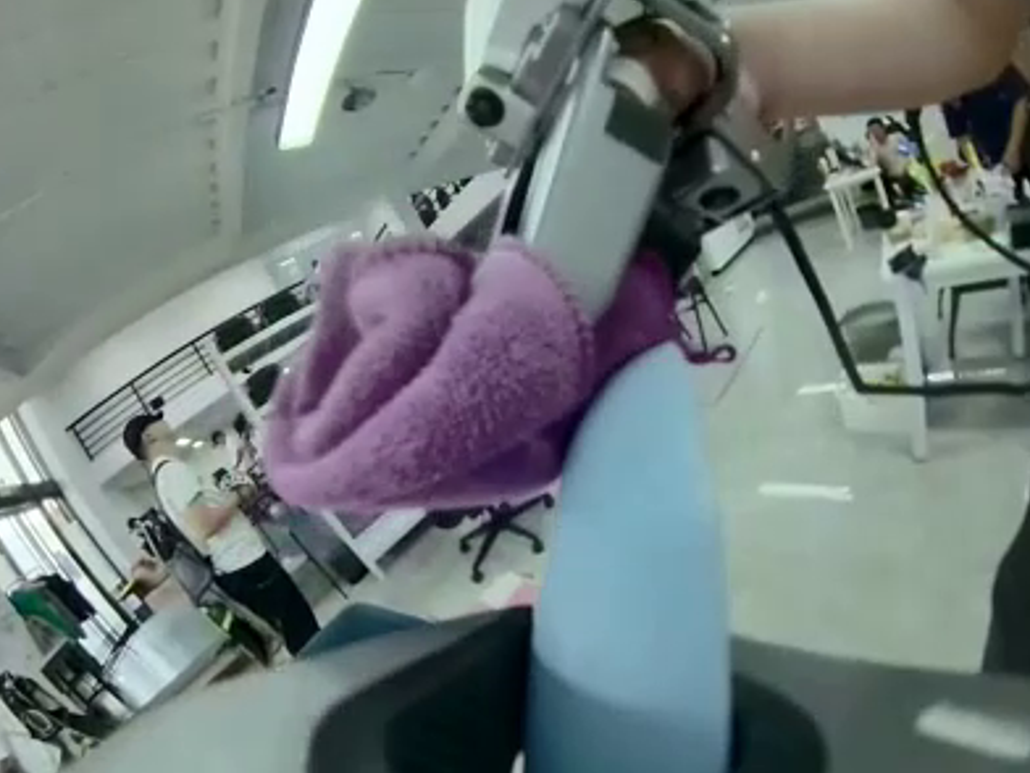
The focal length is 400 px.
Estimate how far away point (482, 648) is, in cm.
7.2
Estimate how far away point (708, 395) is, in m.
2.285
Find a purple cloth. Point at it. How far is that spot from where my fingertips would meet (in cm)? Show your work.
Where the fingertips would meet: at (566, 598), depth ~ 11.0 cm
Purple cloth: at (442, 385), depth ~ 8.1 cm
Ahead = object depth - fingertip depth = 8.1 - 11.0 = -2.9 cm
Right of the fingertips ~ -2.8 cm
Down from the fingertips ~ -6.0 cm
Distance = sqrt(ahead**2 + right**2 + down**2) = sqrt((-2.9)**2 + (-2.8)**2 + (-6.0)**2) = 7.2 cm
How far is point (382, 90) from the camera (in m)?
1.990
